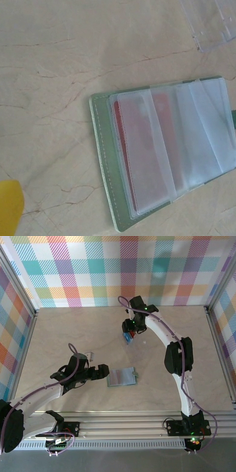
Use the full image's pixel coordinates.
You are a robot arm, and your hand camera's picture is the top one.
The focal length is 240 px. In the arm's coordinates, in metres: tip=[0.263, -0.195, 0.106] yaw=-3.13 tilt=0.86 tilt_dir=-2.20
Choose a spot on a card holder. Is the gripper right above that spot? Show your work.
Card holder: at (201, 131)
Going straight down, the gripper lands at: (64, 173)
Offset right in the image ≈ 0.126 m
Offset up in the image ≈ 0.032 m
Image right, in the arm's axes = (cos(yaw), sin(yaw)) = (cos(-3.13), sin(-3.13)) = (-1.000, -0.012)
Image up, in the arm's axes = (-sin(yaw), cos(yaw)) = (0.012, -1.000)
Move = offset right × image right + offset up × image up = 0.126 × (-1.000, -0.012) + 0.032 × (0.012, -1.000) = (-0.126, -0.034) m
Target = tip + move = (0.263, -0.195) + (-0.126, -0.034) = (0.137, -0.229) m
Distance to move = √((-0.126)² + (-0.034)²) = 0.131 m
Lined up (within 0.02 m)? 0.131 ≥ 0.02, so no
